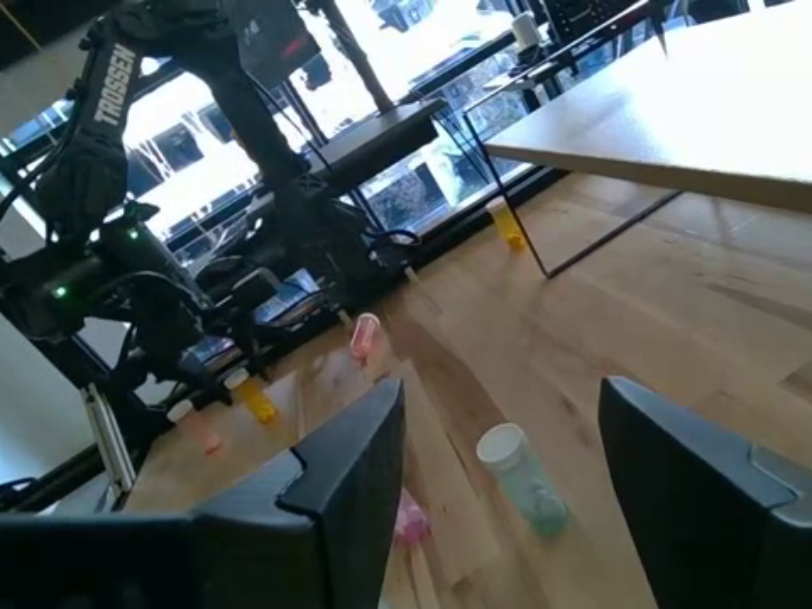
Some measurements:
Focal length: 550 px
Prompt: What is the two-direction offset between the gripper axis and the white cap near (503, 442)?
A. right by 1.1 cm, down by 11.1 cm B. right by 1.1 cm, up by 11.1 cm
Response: A.

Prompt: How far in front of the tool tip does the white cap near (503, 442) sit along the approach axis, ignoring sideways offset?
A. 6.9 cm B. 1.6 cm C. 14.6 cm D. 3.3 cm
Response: C.

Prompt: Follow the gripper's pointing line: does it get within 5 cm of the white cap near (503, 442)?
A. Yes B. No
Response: B.

